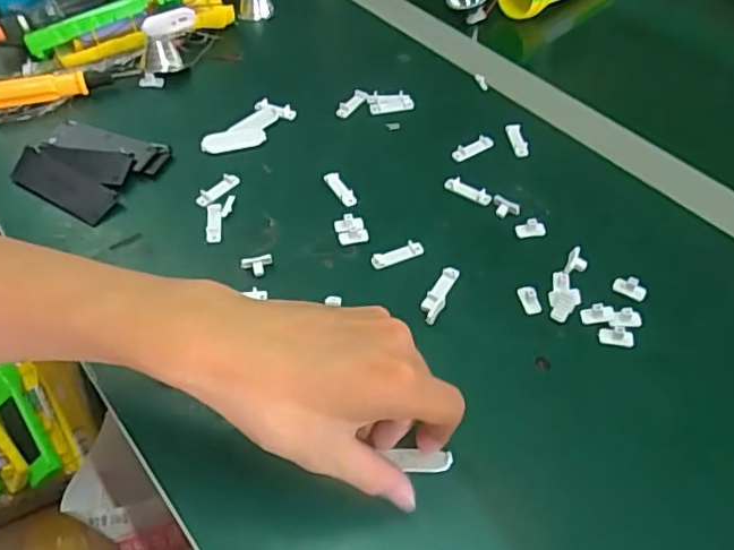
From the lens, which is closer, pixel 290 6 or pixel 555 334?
pixel 555 334

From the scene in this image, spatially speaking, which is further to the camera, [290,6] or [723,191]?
[290,6]

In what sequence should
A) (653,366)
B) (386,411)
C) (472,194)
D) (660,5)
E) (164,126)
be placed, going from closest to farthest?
(386,411)
(653,366)
(472,194)
(164,126)
(660,5)

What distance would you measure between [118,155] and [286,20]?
0.854 ft

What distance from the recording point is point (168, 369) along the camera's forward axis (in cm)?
27.1

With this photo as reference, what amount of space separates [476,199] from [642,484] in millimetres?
229

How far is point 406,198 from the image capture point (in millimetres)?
480

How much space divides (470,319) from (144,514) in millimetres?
418

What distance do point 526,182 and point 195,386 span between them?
1.033 feet

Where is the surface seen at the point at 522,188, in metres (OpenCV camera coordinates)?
(0.119, -0.066, 0.481)

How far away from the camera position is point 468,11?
65.3 centimetres

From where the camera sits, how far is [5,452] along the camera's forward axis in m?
0.763

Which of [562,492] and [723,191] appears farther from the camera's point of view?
[723,191]

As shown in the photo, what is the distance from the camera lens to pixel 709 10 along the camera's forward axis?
91.4 centimetres

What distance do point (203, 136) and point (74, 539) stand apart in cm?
65.0

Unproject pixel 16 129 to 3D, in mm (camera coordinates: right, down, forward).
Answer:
(-297, -123, 548)

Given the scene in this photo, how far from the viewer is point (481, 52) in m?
0.622

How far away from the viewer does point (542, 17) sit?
68.9cm

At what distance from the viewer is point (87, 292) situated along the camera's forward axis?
0.296m

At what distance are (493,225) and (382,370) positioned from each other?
0.218m

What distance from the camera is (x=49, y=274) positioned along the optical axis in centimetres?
30.5

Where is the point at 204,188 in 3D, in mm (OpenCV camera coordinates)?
(-124, -66, 488)

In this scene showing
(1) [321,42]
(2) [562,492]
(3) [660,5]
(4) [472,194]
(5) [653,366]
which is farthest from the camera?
(3) [660,5]
